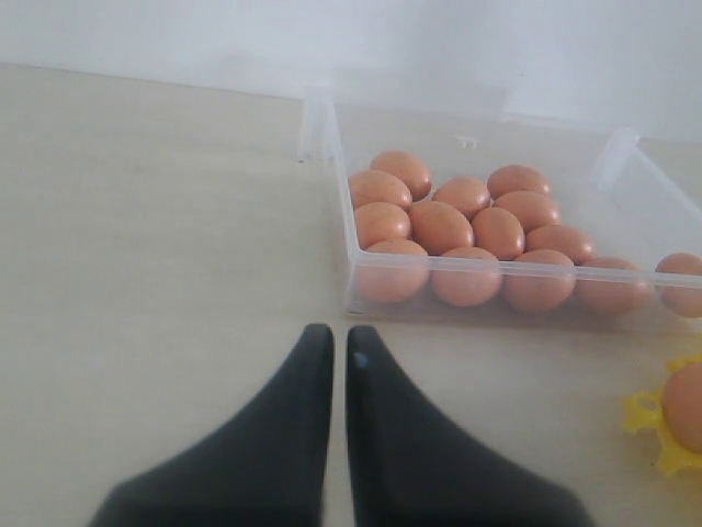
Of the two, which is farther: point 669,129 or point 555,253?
point 669,129

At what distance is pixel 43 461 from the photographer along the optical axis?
258 mm

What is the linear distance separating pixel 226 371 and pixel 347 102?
320mm

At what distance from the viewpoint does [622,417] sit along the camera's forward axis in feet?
1.07

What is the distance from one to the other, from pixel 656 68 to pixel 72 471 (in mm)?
729

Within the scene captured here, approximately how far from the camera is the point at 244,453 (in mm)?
68

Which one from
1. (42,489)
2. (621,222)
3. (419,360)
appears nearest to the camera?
(42,489)

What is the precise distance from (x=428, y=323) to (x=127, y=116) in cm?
37.5

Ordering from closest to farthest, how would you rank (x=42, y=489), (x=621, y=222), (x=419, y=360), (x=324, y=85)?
(x=42, y=489), (x=419, y=360), (x=621, y=222), (x=324, y=85)

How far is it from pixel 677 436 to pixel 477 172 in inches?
11.76

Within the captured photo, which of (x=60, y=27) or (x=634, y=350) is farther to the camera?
(x=60, y=27)

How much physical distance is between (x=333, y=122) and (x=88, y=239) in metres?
0.21

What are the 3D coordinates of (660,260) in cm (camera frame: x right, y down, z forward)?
(24.9, 1.7, 43.6)

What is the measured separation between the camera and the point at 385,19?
23.71 inches

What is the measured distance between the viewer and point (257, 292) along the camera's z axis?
1.216ft

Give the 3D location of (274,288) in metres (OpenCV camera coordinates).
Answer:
(-0.052, 0.034, 0.376)

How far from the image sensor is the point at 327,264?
40.2 centimetres

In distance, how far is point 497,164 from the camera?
1.732 ft

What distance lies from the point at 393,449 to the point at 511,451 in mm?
240

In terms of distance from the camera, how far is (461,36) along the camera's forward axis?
622mm

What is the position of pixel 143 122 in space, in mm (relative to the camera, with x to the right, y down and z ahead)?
(-206, -117, 543)

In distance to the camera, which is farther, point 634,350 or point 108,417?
point 634,350

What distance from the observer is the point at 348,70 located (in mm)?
636
